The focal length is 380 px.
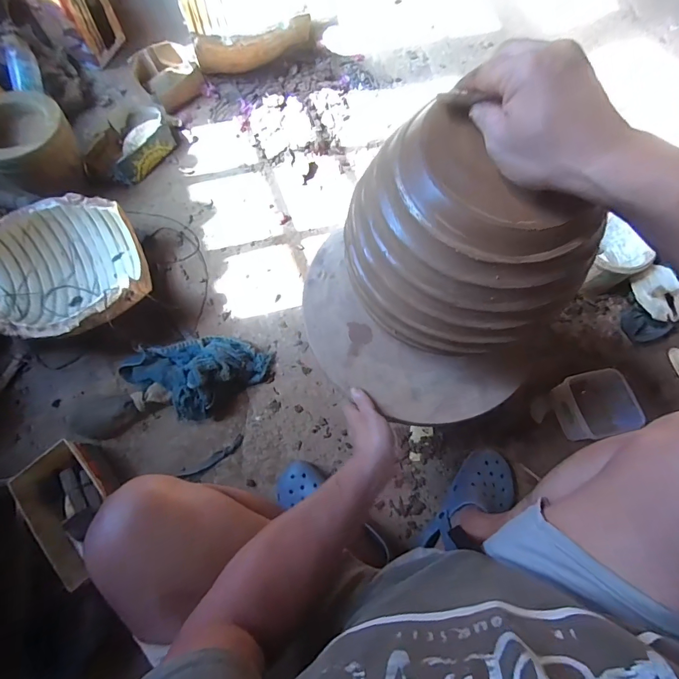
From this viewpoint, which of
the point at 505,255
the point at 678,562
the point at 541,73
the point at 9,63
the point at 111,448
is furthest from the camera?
the point at 9,63

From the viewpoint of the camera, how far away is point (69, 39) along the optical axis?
1.114m

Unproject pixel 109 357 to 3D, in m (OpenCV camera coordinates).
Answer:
(-0.519, 0.041, 0.864)

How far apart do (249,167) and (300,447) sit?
0.766m

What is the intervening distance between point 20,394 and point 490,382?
3.149 feet

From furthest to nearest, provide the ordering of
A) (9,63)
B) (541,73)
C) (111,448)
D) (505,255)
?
(9,63)
(111,448)
(505,255)
(541,73)

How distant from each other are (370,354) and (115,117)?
3.356 ft

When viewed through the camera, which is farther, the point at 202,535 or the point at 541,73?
the point at 202,535

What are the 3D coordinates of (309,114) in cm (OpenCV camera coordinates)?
(-8.6, -64.5, 109.6)

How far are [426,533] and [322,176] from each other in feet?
2.999

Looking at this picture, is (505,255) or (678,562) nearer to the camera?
(505,255)

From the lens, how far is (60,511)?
0.729m

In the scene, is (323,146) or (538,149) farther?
(323,146)

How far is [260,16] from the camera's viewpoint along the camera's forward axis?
1241 mm

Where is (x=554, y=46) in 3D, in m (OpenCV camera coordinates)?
(0.146, -0.199, 0.260)

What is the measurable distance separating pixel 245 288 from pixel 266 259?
0.312ft

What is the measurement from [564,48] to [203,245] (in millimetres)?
885

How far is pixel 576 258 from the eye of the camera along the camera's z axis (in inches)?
13.79

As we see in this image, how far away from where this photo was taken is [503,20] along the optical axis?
1.298 metres

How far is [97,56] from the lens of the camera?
1.160 m

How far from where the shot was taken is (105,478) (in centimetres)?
72.8

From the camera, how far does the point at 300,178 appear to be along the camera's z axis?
1.051 metres

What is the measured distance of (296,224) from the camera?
98.7 centimetres
